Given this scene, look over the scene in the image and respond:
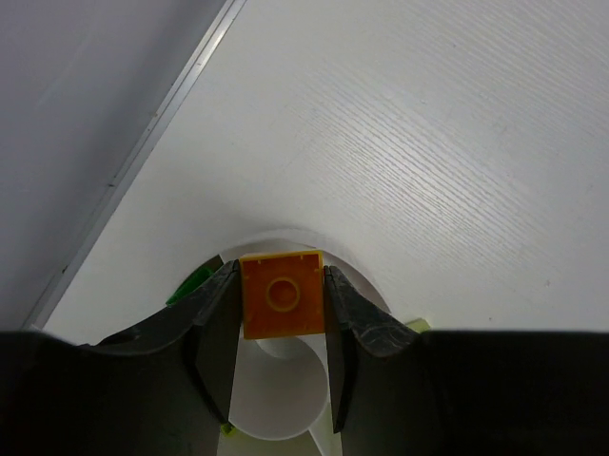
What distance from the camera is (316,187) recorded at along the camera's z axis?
29.8 centimetres

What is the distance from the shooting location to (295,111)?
29.2 centimetres

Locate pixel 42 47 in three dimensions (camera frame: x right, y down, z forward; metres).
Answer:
(-0.144, -0.105, 0.209)

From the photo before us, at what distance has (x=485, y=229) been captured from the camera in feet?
0.96

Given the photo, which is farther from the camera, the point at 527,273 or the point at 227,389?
the point at 527,273

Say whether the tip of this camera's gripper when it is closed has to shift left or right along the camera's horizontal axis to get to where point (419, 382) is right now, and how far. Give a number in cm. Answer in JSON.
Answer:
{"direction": "right", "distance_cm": 1.9}

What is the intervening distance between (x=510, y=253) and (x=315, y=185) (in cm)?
16.3

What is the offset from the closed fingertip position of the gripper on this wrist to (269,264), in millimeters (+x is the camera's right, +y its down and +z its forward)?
(-5, -4, -9)

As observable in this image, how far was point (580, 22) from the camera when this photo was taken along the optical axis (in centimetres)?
27.0

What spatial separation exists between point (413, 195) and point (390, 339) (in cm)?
23.5

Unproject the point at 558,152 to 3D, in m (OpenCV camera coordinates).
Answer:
(0.198, -0.060, 0.281)

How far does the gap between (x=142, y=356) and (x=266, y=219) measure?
0.822 feet

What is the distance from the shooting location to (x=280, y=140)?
0.30 meters

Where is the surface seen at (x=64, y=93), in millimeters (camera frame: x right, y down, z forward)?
(-153, -91, 242)

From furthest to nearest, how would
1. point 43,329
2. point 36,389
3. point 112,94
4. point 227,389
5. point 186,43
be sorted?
point 43,329 → point 186,43 → point 112,94 → point 227,389 → point 36,389

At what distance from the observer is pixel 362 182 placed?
29.5 centimetres

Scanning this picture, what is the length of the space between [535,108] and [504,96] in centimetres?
2.5

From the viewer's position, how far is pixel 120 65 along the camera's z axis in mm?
270

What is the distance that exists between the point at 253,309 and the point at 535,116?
26.8 cm

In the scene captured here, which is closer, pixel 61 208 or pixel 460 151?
pixel 460 151

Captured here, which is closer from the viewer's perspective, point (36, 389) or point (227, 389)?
point (36, 389)

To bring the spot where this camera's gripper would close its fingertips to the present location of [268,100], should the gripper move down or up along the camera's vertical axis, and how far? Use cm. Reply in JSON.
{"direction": "up", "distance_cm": 12.0}

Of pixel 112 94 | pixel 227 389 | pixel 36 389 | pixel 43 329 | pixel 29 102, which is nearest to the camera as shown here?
pixel 36 389

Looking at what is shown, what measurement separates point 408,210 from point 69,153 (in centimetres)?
26.5

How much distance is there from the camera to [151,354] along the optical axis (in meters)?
0.06

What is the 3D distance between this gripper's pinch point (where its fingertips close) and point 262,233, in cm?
15.5

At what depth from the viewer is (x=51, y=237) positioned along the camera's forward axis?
326mm
